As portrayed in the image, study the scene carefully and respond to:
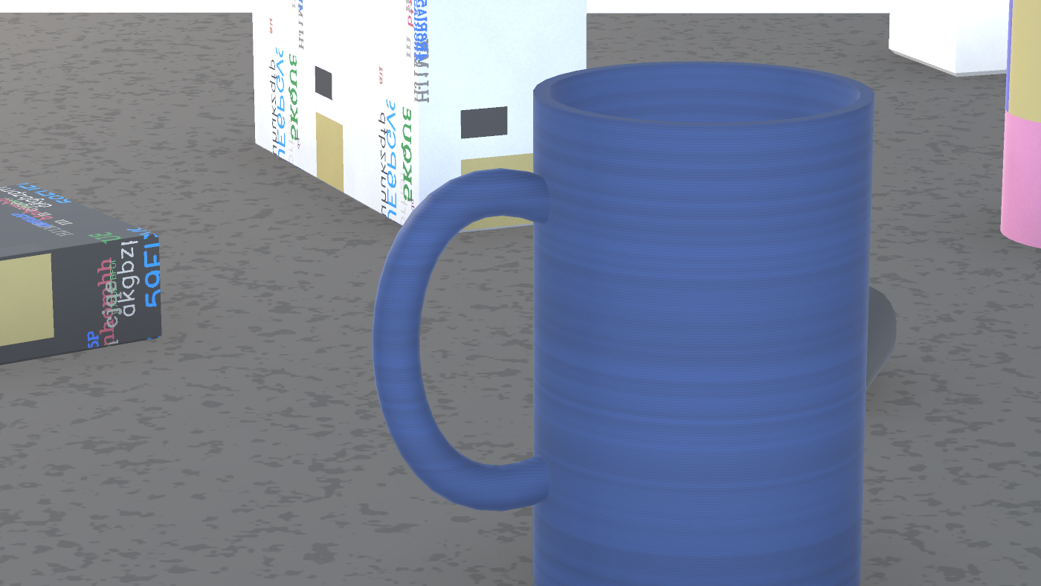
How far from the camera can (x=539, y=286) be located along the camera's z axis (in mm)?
651

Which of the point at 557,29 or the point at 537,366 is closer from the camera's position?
the point at 537,366

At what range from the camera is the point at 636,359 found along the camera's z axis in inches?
24.83

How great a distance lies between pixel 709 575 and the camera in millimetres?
639

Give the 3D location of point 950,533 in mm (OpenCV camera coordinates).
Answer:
(98, 55, 706)

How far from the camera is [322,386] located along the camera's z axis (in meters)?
0.823

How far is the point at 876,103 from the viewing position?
1.202 m

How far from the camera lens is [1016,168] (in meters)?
0.976

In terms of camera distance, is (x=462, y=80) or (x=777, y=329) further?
(x=462, y=80)

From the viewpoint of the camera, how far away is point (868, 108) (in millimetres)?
637

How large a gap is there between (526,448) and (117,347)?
0.482 feet

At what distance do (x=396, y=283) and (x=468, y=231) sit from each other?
0.359 metres

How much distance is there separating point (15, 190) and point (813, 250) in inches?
13.99

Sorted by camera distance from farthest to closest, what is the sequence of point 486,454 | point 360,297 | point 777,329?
point 360,297 → point 486,454 → point 777,329

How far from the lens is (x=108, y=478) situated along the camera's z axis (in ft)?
2.447

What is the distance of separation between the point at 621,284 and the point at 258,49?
504mm

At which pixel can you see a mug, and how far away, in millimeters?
(671,326), 627 millimeters

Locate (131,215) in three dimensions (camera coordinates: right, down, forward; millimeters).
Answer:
(-128, -26, 1017)
